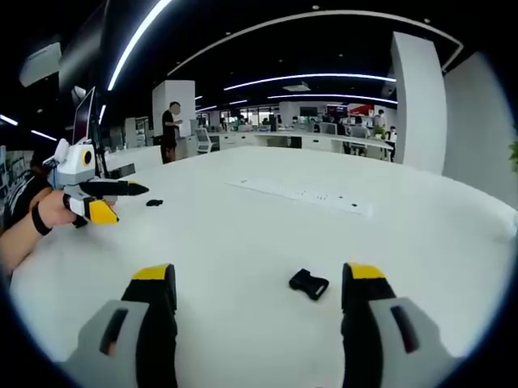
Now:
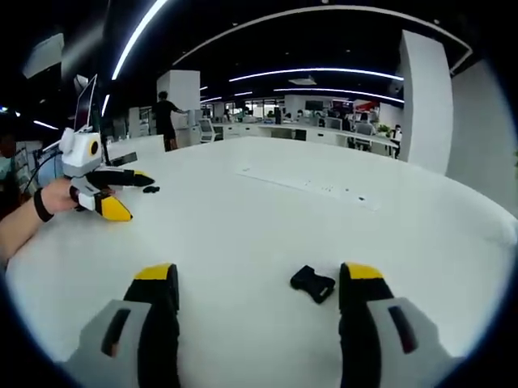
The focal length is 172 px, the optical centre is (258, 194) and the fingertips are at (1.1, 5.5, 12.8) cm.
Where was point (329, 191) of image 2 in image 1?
[323, 200]
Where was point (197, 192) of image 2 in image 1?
[197, 205]
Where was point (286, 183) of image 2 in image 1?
[283, 193]
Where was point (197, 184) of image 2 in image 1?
[198, 197]
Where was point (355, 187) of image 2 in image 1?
[349, 193]
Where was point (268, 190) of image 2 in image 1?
[263, 200]
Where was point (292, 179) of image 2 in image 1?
[289, 188]
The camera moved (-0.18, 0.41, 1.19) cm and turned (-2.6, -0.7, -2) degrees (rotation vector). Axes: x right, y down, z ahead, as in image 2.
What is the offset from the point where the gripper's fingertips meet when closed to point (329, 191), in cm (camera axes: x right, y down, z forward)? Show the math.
Same point in image 1: (323, 200)
Lens distortion: small
Corrected for the turn = (323, 200) rotated by (2.6, 0.7, 2) degrees = (325, 195)
Parallax in x = 325 − 329 = -4 px, too small to triangulate
Estimated depth ≈ 26.1 cm
Right of the camera ≈ 11.5 cm
Down from the camera ≈ -0.4 cm
Offset = (right, down, depth) − fingertips = (11.5, -0.4, 26.1) − (1.1, 5.5, 12.8) = (10.4, -5.9, 13.3) cm
Would the fingertips close on that exact spot? no
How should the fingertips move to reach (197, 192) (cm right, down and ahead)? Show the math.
Same point in image 1: (197, 205)
Lens distortion: small
Corrected for the turn = (197, 205) rotated by (2.6, 0.7, 2) degrees = (199, 195)
Parallax in y = 195 − 192 = 3 px, too small to triangulate
Estimated depth ≈ 26.4 cm
Right of the camera ≈ -9.8 cm
Down from the camera ≈ -0.2 cm
Offset = (right, down, depth) − fingertips = (-9.8, -0.2, 26.4) − (1.1, 5.5, 12.8) = (-10.9, -5.7, 13.6) cm
Would the fingertips close on that exact spot? no
